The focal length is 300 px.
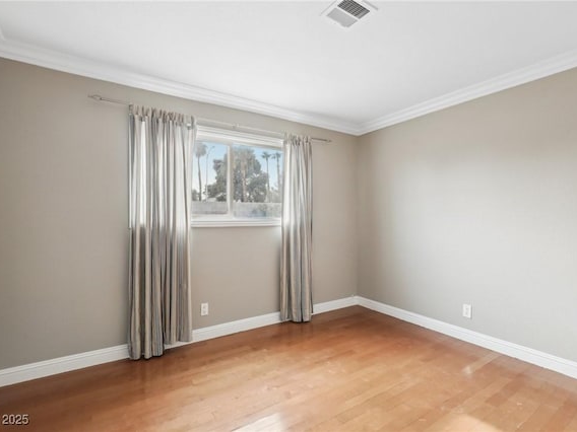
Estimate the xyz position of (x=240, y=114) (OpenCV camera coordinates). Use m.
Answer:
(-0.54, -1.16, 3.42)

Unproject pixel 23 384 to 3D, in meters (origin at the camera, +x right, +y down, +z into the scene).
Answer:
(-2.00, 1.28, 2.33)

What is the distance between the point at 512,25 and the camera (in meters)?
2.02

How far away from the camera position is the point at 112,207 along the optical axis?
107 inches

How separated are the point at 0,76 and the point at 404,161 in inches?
155

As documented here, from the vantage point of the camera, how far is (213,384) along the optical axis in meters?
2.33

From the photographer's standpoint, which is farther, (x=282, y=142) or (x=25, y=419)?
(x=282, y=142)

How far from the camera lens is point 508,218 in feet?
9.08

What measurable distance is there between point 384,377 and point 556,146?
7.91 ft

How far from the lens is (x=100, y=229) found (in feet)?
8.75

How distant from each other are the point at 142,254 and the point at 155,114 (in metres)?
1.31

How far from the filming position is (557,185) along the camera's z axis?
8.10 feet

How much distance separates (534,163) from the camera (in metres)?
2.60

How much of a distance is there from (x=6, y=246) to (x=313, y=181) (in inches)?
121

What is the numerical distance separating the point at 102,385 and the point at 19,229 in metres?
1.36

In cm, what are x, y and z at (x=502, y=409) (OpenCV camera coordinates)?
(145, 131, 199)

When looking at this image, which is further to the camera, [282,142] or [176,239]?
[282,142]

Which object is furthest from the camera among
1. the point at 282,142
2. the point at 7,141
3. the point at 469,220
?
the point at 282,142

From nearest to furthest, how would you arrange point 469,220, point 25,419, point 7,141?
point 25,419, point 7,141, point 469,220

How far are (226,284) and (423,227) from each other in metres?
2.38

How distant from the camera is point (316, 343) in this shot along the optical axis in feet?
10.2

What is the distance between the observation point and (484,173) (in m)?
2.97

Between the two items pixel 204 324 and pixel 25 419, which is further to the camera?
pixel 204 324
